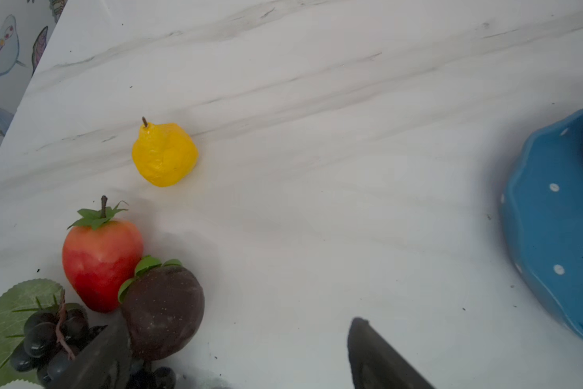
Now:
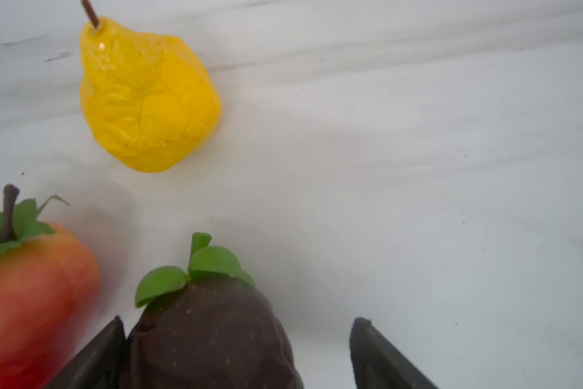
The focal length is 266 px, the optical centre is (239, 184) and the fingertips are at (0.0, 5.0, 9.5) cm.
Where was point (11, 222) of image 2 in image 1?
[104, 211]
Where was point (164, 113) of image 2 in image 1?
[172, 156]
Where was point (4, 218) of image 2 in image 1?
[101, 210]
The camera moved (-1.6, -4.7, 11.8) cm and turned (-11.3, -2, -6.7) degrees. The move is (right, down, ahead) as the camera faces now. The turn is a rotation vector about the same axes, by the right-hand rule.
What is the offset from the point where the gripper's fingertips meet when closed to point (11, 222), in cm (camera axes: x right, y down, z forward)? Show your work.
Match in image 1: (104, 211)
Lens distortion: small
With the camera's turn undone = (104, 211) rotated by (11.3, 2, 6.7) degrees = (116, 143)
Shift in x = 116 - 11 = 105 px
Pixels from centre = 116 - 239 = -123 px
Depth = (focal length * move right - pixels from centre * move ahead) / shift = (266 * (-1.6) - (-123) * 11.8) / 105 = (-425.6 - (-1451.4)) / 105 = 1025.8 / 105 = 9.8 cm
Right of the camera = (x - centre x) * depth / focal length = (11 - 239) * 9.8 / 266 = -8.4 cm
Down from the camera = (y - centre y) * depth / focal length = (222 - 184) * 9.8 / 266 = 1.4 cm
Offset = (right, down, depth) - fingertips = (-8.4, 1.4, 9.8) - (0.0, 5.0, 9.5) = (-8.4, -3.6, 0.3) cm
Between the fingers? no
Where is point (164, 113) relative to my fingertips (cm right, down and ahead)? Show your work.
Match in image 1: (172, 156)
Lens distortion: small
With the camera's turn undone = (172, 156) rotated by (11.3, 2, 6.7) degrees = (186, 94)
Shift in x = 186 - 164 = 22 px
Pixels from centre = 186 - 239 = -53 px
Depth = (focal length * move right - pixels from centre * move ahead) / shift = (266 * (-1.6) - (-53) * 11.8) / 22 = (-425.6 - (-625.4)) / 22 = 199.8 / 22 = 9.1 cm
Right of the camera = (x - centre x) * depth / focal length = (164 - 239) * 9.1 / 266 = -2.6 cm
Down from the camera = (y - centre y) * depth / focal length = (113 - 184) * 9.1 / 266 = -2.4 cm
Offset = (right, down, depth) - fingertips = (-2.6, -2.4, 9.1) - (0.0, 5.0, 9.5) = (-2.6, -7.4, -0.4) cm
Between the fingers? no
